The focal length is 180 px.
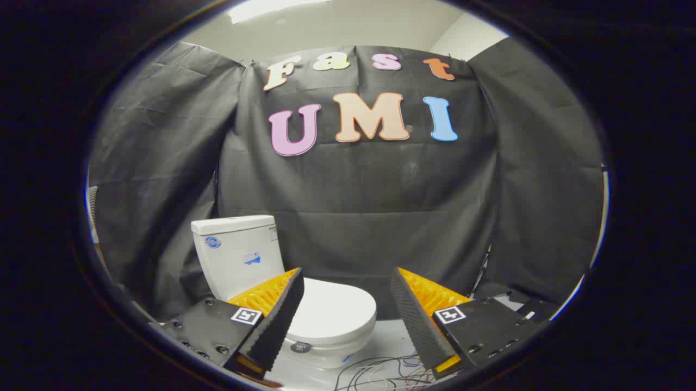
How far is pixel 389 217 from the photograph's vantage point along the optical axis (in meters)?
0.761

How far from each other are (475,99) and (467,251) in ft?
3.156

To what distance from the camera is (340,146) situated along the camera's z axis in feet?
2.473

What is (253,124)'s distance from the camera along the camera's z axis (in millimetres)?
804

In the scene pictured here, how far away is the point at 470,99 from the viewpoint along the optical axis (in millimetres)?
656

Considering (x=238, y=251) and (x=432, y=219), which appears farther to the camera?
(x=432, y=219)

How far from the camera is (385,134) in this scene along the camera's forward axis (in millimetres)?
720

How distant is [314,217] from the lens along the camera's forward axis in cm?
79.2

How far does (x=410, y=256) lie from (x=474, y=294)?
0.538m

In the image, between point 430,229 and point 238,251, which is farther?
point 430,229

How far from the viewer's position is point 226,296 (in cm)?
37.8

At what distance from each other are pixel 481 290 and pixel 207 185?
1.664 metres

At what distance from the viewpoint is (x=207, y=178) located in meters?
0.733

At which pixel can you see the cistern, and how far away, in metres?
[239,247], 0.468 metres

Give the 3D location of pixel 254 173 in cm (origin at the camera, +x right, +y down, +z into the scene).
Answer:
(-51.0, -17.4, 82.1)

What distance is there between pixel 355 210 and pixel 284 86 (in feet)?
2.958

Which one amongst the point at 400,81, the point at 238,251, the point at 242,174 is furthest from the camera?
the point at 242,174

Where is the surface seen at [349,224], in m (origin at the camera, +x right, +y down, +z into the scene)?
(-0.014, 0.111, 0.777)

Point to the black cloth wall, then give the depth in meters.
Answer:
(380, 195), 0.758 meters

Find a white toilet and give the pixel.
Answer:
(304, 326)

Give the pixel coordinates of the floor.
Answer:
[389, 336]
